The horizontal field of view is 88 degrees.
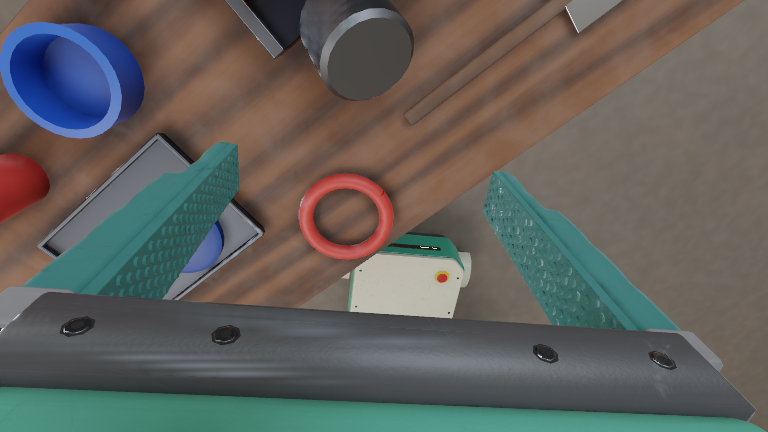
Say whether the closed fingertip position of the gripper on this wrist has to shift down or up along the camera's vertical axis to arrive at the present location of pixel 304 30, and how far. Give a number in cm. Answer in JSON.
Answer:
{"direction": "up", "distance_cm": 14.7}

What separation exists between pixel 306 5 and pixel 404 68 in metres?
0.102

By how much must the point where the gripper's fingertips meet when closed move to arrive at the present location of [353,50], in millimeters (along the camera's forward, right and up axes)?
(129, -17, 120)

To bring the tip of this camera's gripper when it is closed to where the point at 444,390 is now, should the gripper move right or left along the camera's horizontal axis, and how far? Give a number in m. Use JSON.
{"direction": "right", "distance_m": 0.019}

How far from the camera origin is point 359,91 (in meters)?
0.373

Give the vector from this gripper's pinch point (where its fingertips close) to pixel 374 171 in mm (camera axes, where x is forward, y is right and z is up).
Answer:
(275, -3, 35)

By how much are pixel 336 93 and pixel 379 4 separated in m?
0.083

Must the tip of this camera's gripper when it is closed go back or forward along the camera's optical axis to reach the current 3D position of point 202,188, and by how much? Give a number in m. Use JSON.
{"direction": "back", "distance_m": 0.056}

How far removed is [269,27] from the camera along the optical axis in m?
0.373

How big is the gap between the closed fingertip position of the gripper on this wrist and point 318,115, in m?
0.267

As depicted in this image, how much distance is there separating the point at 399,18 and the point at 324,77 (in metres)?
0.080

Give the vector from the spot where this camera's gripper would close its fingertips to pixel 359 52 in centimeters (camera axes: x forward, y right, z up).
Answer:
(13.3, -1.2, 12.0)

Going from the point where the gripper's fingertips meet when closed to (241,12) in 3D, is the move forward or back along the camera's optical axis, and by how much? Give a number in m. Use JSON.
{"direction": "forward", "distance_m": 0.153}

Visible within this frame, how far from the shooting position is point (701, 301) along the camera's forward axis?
1.689m

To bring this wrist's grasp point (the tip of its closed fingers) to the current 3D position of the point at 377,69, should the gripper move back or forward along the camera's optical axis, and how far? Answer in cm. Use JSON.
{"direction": "forward", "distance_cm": 15.4}

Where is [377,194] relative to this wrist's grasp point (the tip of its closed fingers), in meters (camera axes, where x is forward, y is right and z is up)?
(0.270, 0.001, 0.007)

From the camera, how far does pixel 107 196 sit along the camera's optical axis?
1.536 feet

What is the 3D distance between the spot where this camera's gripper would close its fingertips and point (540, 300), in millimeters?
102

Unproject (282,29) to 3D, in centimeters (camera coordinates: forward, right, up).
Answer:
(37.4, -9.5, 17.4)

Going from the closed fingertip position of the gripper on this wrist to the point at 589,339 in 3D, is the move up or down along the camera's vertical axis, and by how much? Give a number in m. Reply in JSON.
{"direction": "down", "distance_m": 0.044}
